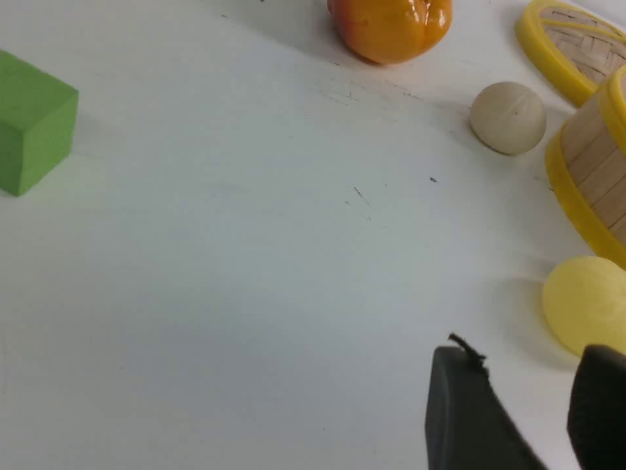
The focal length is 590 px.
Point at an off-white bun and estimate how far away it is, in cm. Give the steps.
Location: (506, 109)
Endpoints: (470, 118), (546, 118)
Span in pixels = 546 - 470 = 76 px
Actual span ~ 4.9 cm
Distance = focal length * actual span / span in pixels = 590 * 4.9 / 76 = 38.0 cm
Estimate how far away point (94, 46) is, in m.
0.302
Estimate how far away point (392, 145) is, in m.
0.352
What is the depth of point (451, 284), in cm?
29.1
